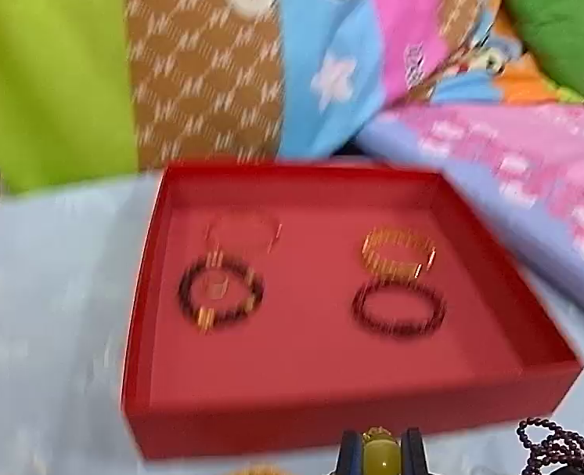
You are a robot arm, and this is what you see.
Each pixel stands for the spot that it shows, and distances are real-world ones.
Input: Measure the spot at pixel (443,317) to the spot at pixel (381,74), straight line.
Output: 0.306 m.
Input: From the camera's viewpoint, is the spot at pixel (503,342) closer in than the spot at pixel (481,101)? (yes/no)
Output: Yes.
Input: Estimate the camera's range to the spot at pixel (443,317).
Output: 0.319 m.
Input: what is distance of the spot at pixel (158,160) to the camera
Output: 0.425 m.
Input: depth of the spot at pixel (11,96)
Output: 0.343 m.
Input: At what distance from the camera does the spot at pixel (143,219) appear?
Output: 0.392 m.
Input: what depth is the spot at pixel (381,74) at
Output: 0.510 m.
Input: How far apart are the spot at pixel (158,160) and the spot at pixel (143,219) in real space, point to point?
Output: 0.063 m.
